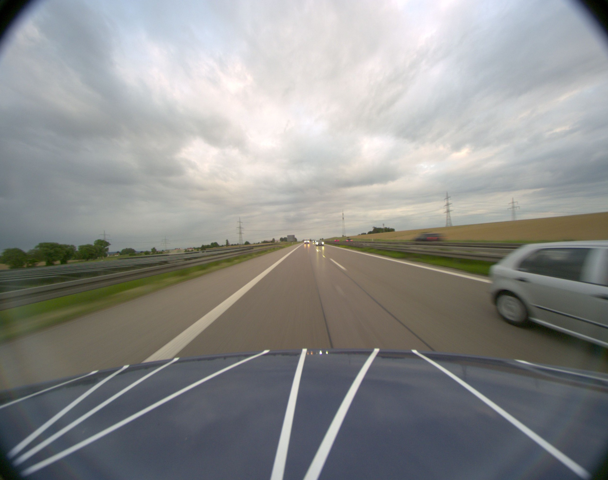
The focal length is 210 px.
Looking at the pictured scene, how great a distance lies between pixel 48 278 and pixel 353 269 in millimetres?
63415

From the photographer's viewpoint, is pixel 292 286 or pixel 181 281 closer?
pixel 292 286

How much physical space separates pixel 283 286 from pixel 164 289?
14.2 ft

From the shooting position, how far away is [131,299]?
20.8 ft

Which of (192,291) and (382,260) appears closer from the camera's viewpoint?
(192,291)

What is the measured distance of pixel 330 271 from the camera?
10.9 metres

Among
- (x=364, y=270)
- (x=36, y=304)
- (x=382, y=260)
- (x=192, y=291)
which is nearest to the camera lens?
(x=36, y=304)

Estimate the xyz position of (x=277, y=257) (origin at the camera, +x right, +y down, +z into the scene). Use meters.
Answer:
(-2.63, 1.48, 20.34)

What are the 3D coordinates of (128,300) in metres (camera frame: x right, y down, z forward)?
(-5.19, 1.70, 6.28)

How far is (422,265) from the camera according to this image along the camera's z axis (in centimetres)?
608

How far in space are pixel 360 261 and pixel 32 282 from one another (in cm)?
6880

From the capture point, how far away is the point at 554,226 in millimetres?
58462

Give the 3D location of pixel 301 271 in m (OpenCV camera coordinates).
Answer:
(-0.19, 1.54, 11.08)

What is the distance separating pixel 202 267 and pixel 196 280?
212 cm

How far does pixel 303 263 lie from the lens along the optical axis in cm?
1493

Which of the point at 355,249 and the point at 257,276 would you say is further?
the point at 355,249

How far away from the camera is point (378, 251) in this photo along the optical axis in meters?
22.8

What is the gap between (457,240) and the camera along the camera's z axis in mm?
24452

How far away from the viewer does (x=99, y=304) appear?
5607 mm

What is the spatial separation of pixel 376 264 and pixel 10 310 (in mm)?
13362

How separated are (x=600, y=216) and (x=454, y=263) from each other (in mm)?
114571

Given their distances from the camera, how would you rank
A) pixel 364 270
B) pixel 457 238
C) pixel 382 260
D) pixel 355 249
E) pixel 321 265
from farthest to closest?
pixel 355 249, pixel 457 238, pixel 382 260, pixel 321 265, pixel 364 270

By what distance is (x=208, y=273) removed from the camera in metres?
11.2
